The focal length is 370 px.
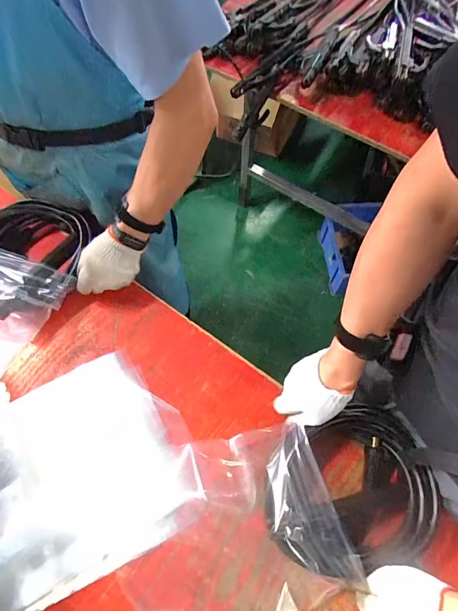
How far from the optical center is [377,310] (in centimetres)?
43.2

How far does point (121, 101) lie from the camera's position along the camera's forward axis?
20.82 inches

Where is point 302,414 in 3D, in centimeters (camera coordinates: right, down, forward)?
(10.9, 16.3, 54.3)

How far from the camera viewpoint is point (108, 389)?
61.7 centimetres

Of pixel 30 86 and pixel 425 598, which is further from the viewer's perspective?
pixel 30 86

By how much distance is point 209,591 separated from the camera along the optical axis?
0.502 meters

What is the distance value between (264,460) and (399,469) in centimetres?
19.8

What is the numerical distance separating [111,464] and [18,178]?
505 millimetres

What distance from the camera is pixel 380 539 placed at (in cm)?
50.1

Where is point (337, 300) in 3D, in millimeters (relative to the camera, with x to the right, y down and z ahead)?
(461, -18, 1571)

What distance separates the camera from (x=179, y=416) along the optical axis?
0.594 m

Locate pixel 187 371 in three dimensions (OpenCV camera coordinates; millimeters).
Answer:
(-71, 114, 630)

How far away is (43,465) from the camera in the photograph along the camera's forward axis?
0.544m

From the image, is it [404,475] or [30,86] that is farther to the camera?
[404,475]

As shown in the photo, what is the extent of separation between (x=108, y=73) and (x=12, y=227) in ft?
1.245

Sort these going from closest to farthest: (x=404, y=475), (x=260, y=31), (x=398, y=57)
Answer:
(x=404, y=475), (x=398, y=57), (x=260, y=31)

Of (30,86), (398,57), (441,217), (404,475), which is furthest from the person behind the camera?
(398,57)

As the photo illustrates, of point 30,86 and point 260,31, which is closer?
point 30,86

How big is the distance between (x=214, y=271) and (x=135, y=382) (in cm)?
101.4

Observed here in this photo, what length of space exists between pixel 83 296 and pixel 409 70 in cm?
85.0

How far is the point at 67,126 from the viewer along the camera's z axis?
1.776 ft

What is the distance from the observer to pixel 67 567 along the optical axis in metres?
0.511

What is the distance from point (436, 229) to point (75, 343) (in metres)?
0.583
